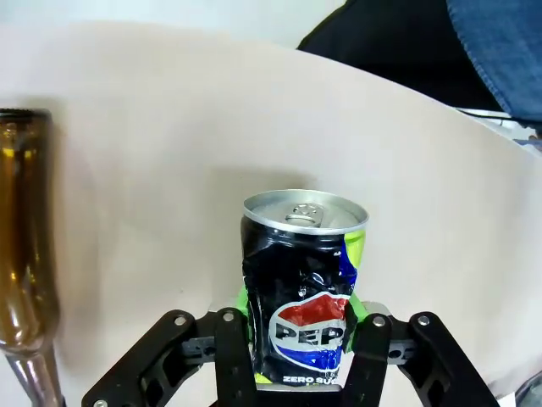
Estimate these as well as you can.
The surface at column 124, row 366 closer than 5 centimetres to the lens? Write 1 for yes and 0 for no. 0
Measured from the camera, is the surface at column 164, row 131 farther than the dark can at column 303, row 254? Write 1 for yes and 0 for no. 1
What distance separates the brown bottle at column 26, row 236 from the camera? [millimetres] 109
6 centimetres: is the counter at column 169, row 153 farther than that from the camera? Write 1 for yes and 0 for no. 1
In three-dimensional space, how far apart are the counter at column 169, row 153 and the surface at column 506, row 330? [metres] 0.380
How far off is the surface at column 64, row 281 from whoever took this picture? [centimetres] 14.7
